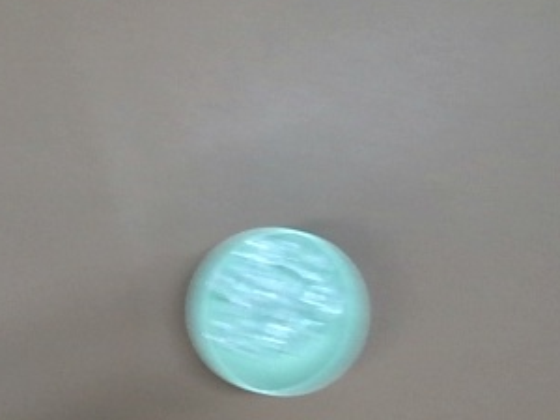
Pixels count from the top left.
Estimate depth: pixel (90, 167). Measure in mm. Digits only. 616
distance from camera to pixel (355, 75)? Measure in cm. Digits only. 63.6
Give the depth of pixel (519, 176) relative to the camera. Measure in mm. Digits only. 651
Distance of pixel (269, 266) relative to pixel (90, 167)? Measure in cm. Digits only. 17.5
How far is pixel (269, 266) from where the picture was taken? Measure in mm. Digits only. 609
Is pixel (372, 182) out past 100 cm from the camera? No.
